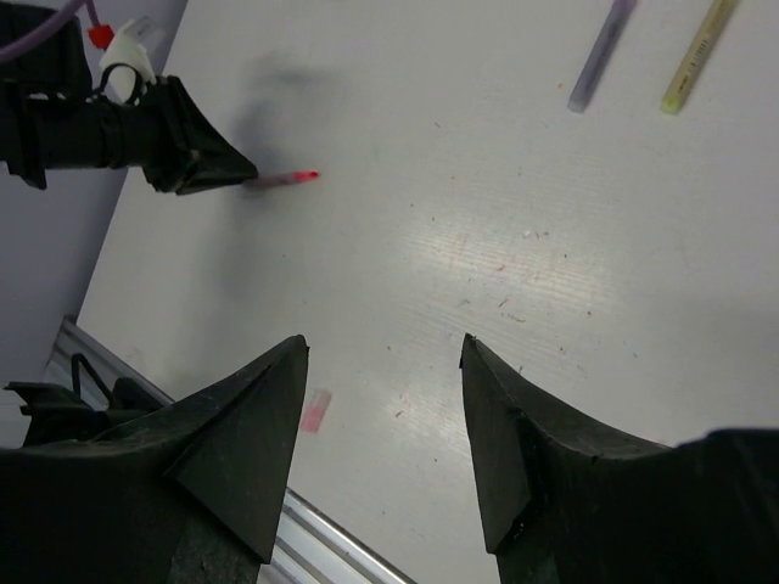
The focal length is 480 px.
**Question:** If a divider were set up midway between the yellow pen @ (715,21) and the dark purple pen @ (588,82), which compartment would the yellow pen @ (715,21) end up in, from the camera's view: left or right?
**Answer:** Right.

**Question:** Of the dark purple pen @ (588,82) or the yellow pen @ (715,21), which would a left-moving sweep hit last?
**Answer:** The dark purple pen.

